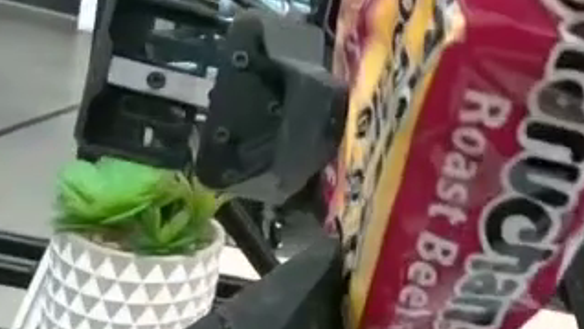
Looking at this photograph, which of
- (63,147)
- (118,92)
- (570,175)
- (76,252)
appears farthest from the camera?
(63,147)

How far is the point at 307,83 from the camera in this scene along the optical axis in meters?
0.157

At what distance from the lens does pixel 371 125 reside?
0.085 meters

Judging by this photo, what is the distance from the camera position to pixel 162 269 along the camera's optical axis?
1.509ft

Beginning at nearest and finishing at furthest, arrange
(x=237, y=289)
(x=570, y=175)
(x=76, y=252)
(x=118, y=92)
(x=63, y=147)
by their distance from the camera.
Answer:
(x=570, y=175) → (x=118, y=92) → (x=76, y=252) → (x=237, y=289) → (x=63, y=147)

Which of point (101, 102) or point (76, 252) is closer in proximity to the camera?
point (101, 102)

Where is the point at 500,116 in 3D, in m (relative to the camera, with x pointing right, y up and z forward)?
(0.023, 0.005, 0.062)

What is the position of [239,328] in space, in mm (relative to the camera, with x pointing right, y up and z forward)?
(-6, -19, 72)

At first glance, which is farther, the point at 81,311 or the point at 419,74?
the point at 81,311

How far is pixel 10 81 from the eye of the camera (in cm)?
480.3

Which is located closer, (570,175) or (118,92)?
(570,175)

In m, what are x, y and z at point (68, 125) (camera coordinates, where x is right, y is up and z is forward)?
(-1.379, 0.246, 4.048)

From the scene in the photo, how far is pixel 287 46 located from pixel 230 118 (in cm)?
2.9

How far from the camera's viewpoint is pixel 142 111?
217mm

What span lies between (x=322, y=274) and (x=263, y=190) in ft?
0.324

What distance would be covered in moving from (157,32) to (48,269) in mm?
341

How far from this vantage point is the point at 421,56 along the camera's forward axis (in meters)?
0.066

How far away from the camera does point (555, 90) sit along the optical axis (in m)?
0.058

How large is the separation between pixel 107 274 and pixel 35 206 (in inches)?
106.18

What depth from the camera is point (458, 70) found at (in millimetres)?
61

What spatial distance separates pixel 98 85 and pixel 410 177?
0.160 meters

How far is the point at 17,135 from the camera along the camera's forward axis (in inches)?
149.58
